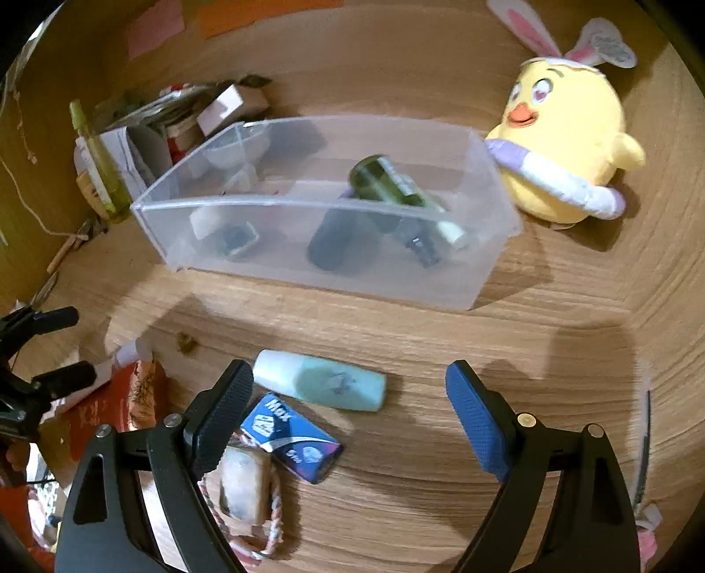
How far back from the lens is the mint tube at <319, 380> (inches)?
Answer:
5 in.
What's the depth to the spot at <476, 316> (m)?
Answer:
0.17 m.
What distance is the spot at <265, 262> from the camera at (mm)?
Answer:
179 mm.
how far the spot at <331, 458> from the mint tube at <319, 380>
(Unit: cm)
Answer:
4 cm.
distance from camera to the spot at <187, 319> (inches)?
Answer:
7 in.
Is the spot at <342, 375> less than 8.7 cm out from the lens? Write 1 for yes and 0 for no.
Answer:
0
